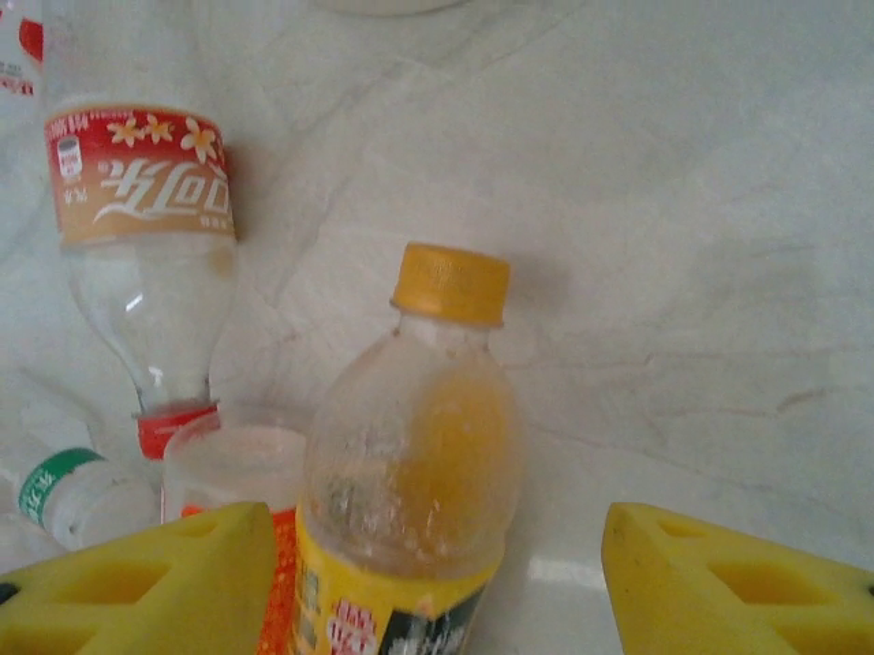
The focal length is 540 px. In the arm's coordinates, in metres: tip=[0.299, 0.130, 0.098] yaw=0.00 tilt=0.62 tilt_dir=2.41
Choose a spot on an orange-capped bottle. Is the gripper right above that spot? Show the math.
Orange-capped bottle: at (410, 478)
Where the gripper would land: (567, 426)
Offset right in the picture ≈ -0.026 m
Offset up in the picture ≈ -0.004 m
Picture right, in the arm's axes = (cos(yaw), sin(yaw)) = (cos(0.00), sin(0.00)) = (1.000, 0.000)
Picture up, in the arm's axes = (-sin(yaw), cos(yaw)) = (0.000, 1.000)
Move = offset right × picture right + offset up × picture up = -0.026 × (1.000, 0.000) + (-0.004) × (0.000, 1.000) = (-0.026, -0.004) m
Target = tip + move = (0.299, 0.130) + (-0.026, -0.004) = (0.273, 0.126) m
Distance to move = √((-0.026)² + (-0.004)²) = 0.026 m
Lined up (within 0.02 m)? 0.026 ≥ 0.02, so no
